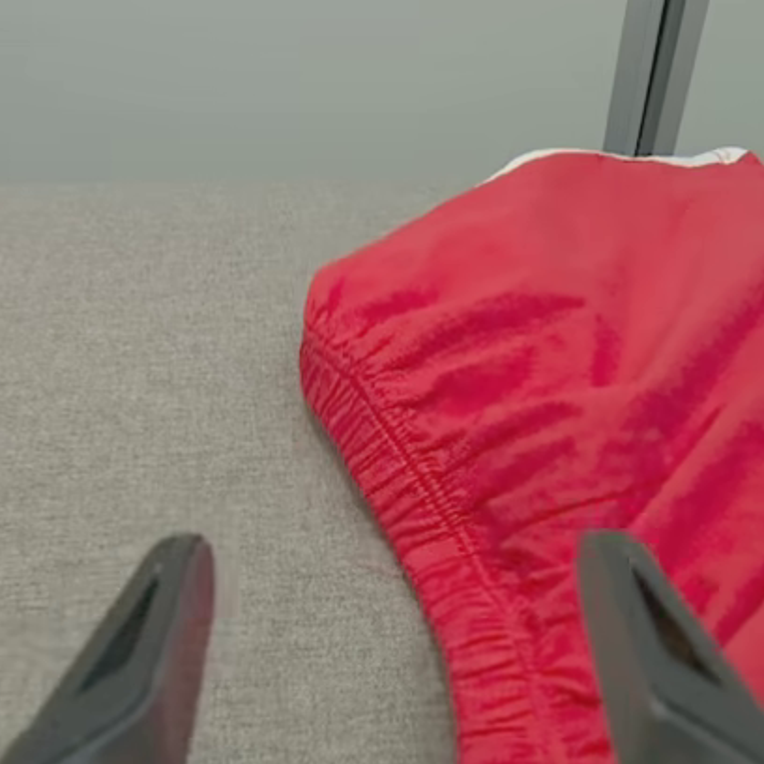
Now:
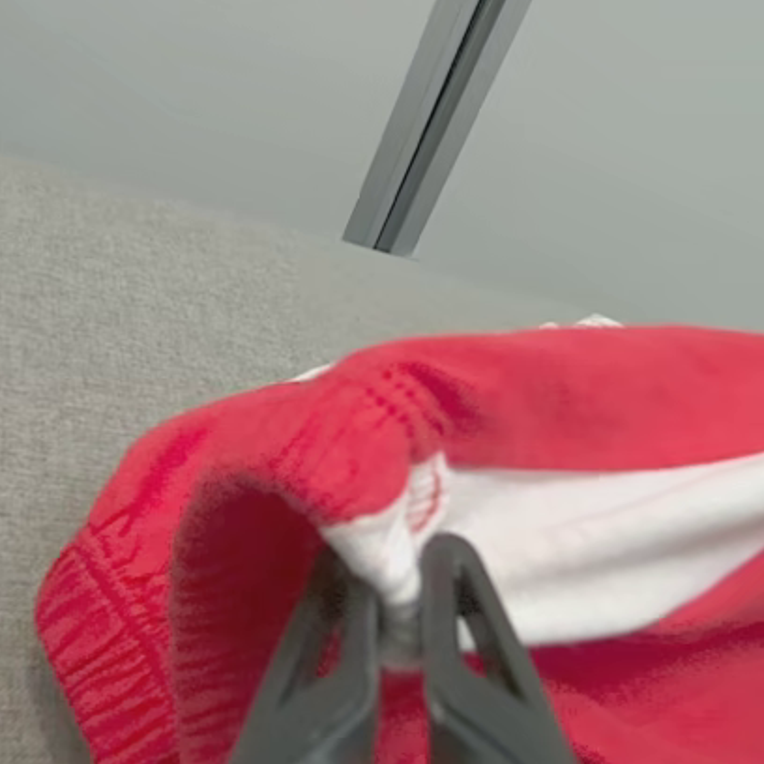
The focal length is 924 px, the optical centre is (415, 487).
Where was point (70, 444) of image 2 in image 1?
hidden
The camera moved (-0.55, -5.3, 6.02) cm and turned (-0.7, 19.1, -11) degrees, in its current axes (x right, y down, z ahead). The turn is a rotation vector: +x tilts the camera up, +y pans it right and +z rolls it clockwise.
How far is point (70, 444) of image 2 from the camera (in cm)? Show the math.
In image 1: hidden, so can't triangulate
Depth ≈ 22.6 cm
